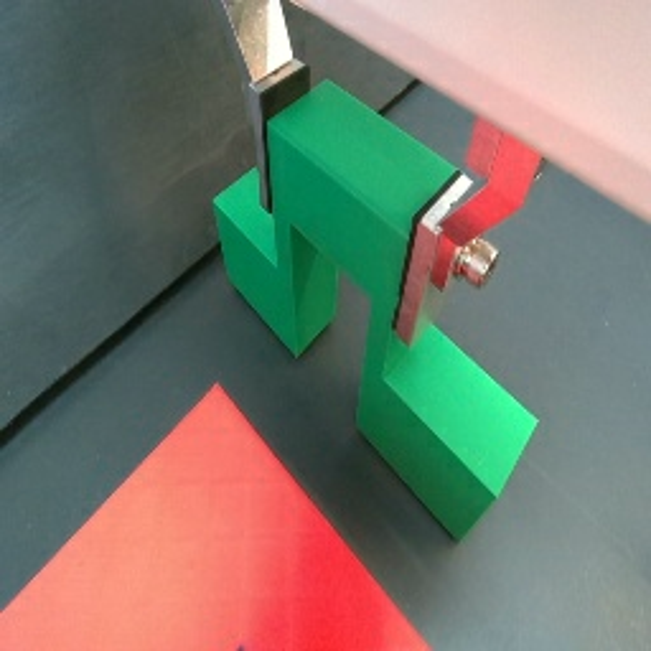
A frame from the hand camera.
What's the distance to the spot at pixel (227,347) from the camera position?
222 mm

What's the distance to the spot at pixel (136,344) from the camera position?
222 mm

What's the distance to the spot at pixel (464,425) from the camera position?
152 mm

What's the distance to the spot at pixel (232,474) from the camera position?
130 mm

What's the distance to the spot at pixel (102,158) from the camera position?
209 mm

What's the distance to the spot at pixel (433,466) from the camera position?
162 mm

